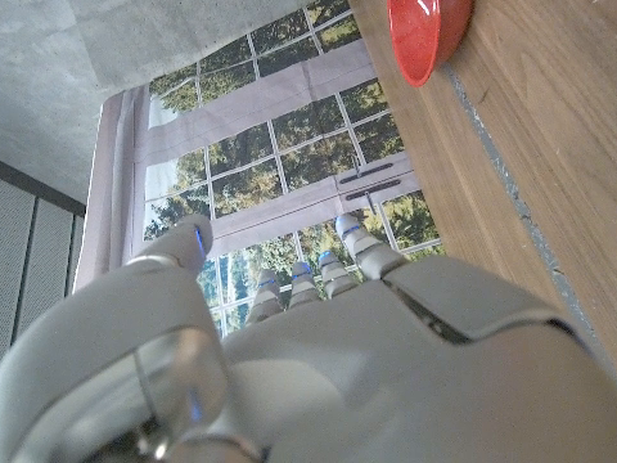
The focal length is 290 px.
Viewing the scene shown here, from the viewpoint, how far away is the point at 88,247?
72.3 cm

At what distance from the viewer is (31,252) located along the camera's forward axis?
3.845ft

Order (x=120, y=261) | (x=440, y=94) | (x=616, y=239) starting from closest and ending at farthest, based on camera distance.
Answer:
(x=616, y=239), (x=440, y=94), (x=120, y=261)

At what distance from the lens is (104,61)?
3.053 feet

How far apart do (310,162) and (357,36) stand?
409 millimetres

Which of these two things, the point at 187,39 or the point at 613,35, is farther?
the point at 187,39

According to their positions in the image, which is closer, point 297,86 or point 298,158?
point 298,158

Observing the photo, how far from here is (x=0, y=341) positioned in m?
0.975

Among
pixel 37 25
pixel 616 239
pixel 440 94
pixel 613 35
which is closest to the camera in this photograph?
pixel 613 35

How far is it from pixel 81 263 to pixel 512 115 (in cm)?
90.9

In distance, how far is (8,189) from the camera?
3.815ft

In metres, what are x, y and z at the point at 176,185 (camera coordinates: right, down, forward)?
(-0.369, -0.116, 0.781)

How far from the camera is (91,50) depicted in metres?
0.899

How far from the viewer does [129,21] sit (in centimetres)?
86.0

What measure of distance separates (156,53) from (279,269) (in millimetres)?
840

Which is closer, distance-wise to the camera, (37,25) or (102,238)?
(102,238)

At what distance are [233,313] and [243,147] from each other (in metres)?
0.414

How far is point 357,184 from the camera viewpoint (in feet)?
2.225

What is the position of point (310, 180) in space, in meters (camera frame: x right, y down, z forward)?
(0.001, -0.113, 0.706)

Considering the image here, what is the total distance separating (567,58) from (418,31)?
0.728 ft

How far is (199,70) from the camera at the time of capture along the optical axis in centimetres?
95.6

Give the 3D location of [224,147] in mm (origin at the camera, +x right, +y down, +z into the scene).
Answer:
(-240, -217, 801)

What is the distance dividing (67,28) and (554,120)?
120.2 cm
